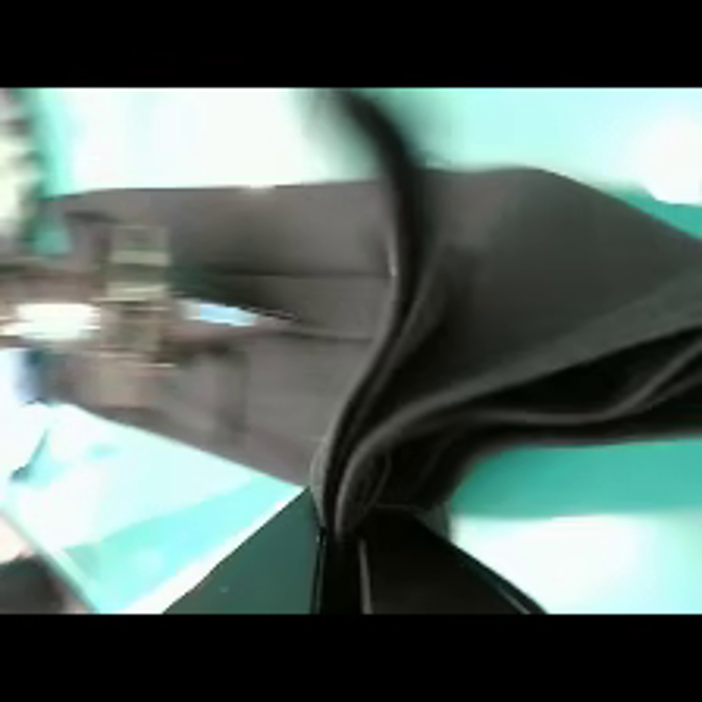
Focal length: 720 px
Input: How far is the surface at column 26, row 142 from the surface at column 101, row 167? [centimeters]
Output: 13.9 cm
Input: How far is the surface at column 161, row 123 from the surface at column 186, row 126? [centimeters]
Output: 3.2 cm
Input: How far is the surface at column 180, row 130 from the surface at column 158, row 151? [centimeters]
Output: 3.1 cm
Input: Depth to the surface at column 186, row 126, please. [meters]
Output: 0.498 m
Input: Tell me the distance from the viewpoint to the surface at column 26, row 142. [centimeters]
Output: 67.5 cm
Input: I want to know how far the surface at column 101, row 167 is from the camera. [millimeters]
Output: 587 mm
